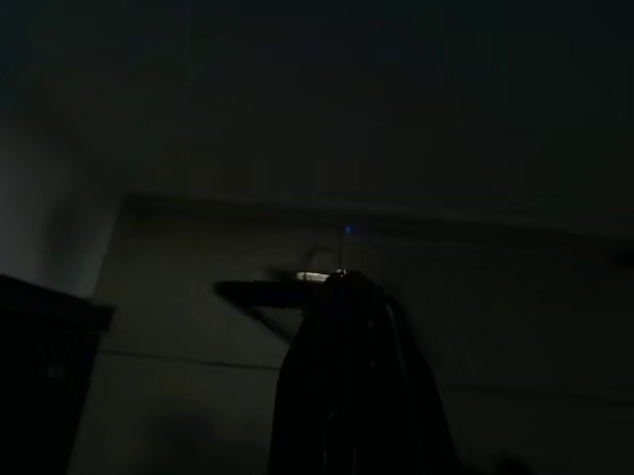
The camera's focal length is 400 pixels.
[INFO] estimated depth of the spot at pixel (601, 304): 0.846 m
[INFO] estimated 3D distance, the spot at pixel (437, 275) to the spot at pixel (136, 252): 0.649 m
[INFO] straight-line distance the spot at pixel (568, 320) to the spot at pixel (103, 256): 1.002 m
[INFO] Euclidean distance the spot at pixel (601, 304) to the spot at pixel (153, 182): 1.001 m
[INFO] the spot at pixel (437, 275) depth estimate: 0.840 m
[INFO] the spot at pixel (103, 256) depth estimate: 0.844 m
